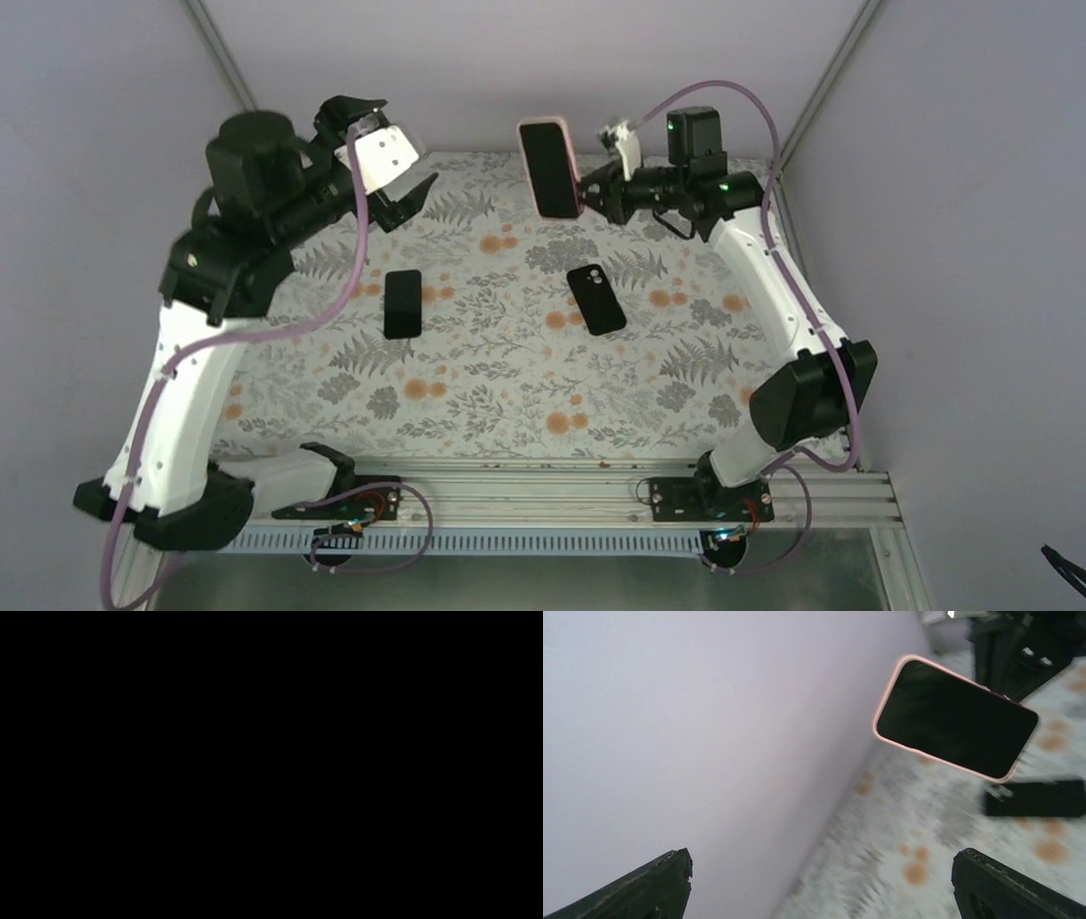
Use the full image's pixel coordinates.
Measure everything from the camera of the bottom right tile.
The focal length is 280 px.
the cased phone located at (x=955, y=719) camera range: 24.6 cm
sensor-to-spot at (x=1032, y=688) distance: 24.7 cm
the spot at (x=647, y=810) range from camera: 48.6 cm
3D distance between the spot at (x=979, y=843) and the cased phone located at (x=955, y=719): 37.6 cm
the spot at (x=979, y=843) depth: 51.6 cm
